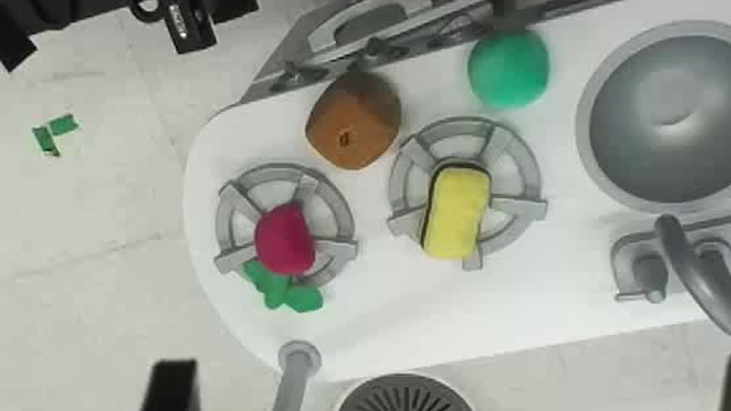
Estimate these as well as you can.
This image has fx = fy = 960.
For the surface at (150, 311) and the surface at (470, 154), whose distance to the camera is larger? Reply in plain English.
the surface at (150, 311)
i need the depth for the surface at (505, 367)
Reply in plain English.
Estimated at 1.548 m.
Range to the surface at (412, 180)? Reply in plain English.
0.892 m or so.
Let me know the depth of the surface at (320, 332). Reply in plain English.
It's roughly 0.969 m from the lens.
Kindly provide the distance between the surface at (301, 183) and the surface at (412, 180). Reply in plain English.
Estimated: 0.103 m.
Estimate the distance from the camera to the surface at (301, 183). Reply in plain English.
Approximately 0.899 m.
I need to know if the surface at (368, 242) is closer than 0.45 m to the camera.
no
